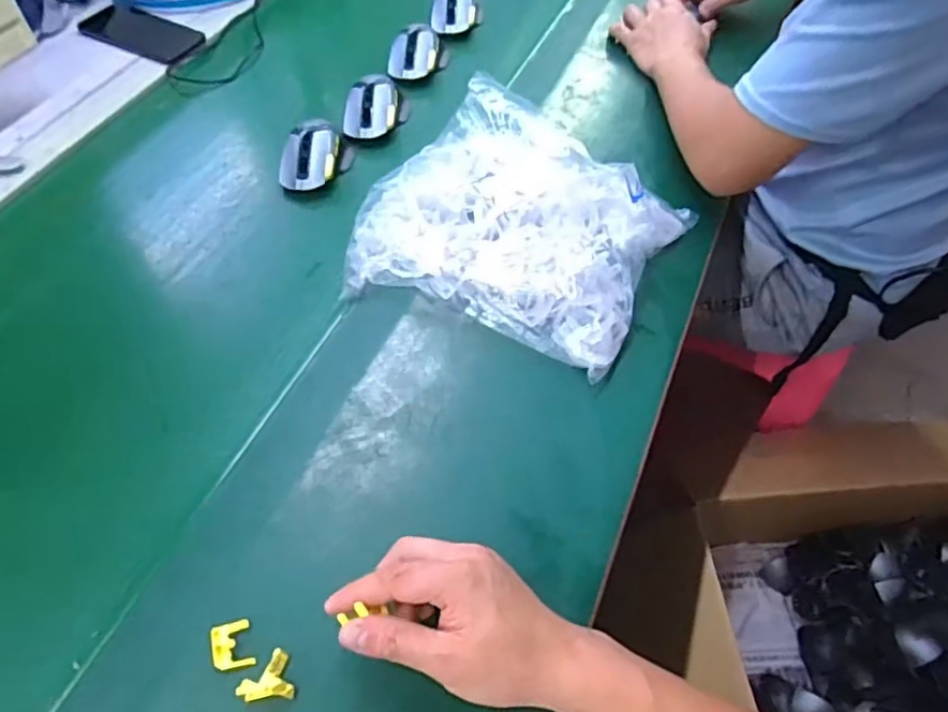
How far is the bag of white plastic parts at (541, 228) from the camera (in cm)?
67.4
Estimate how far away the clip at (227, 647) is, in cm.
44.6
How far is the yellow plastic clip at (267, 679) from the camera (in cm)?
43.5
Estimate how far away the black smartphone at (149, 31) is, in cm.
88.8
